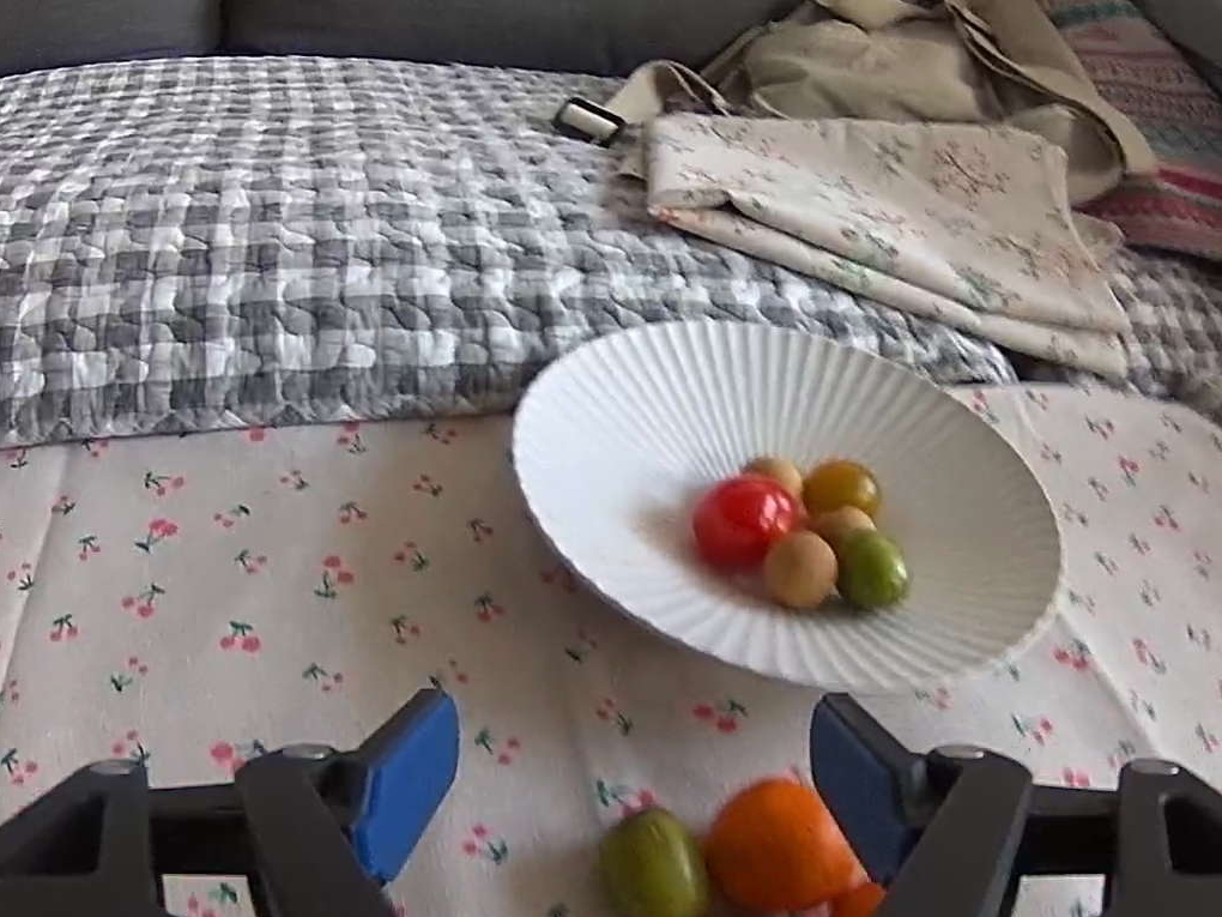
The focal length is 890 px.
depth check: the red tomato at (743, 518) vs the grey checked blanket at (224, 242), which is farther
The grey checked blanket.

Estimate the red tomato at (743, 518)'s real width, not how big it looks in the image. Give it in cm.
3.9 cm.

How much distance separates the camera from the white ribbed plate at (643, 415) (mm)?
374 mm.

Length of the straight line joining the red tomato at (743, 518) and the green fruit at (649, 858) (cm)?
13.8 cm.

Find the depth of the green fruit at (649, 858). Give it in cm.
21.8 cm.

